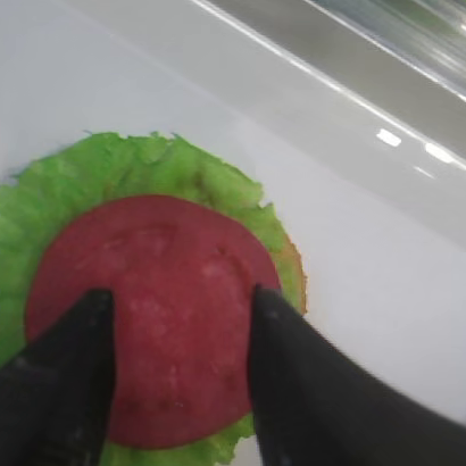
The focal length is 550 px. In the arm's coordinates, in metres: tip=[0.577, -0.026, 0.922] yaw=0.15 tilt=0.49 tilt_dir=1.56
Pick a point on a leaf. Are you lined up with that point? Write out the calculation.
Leaf: pixel (0, 268)
Going straight down, the gripper lands at: (171, 316)
Gap right in the image ≈ -0.055 m
Gap up in the image ≈ 0.014 m
Image right, in the arm's axes = (cos(yaw), sin(yaw)) = (cos(0.15), sin(0.15)) = (0.989, 0.149)
Image up, in the arm's axes = (-sin(yaw), cos(yaw)) = (-0.149, 0.989)
Move = gap right * image right + gap up * image up = -0.055 * (0.989, 0.149) + 0.014 * (-0.149, 0.989) = (-0.056, 0.006) m
Goal = tip + move = (0.577, -0.026) + (-0.056, 0.006) = (0.521, -0.020) m
Length of the move = sqrt((-0.056)^2 + 0.006^2) = 0.056 m
Lined up (within 0.02 m)? 0.056 >= 0.02, so no
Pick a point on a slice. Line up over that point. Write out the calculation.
Slice: pixel (161, 280)
Going straight down, the gripper lands at: (171, 316)
Gap right in the image ≈ -0.003 m
Gap up in the image ≈ 0.012 m
Image right, in the arm's axes = (cos(yaw), sin(yaw)) = (cos(0.15), sin(0.15)) = (0.989, 0.149)
Image up, in the arm's axes = (-sin(yaw), cos(yaw)) = (-0.149, 0.989)
Move = gap right * image right + gap up * image up = -0.003 * (0.989, 0.149) + 0.012 * (-0.149, 0.989) = (-0.005, 0.011) m
Goal = tip + move = (0.577, -0.026) + (-0.005, 0.011) = (0.572, -0.015) m
Length of the move = sqrt((-0.005)^2 + 0.011^2) = 0.012 m
Lined up already (within 0.02 m)? 0.012 < 0.02, so yes
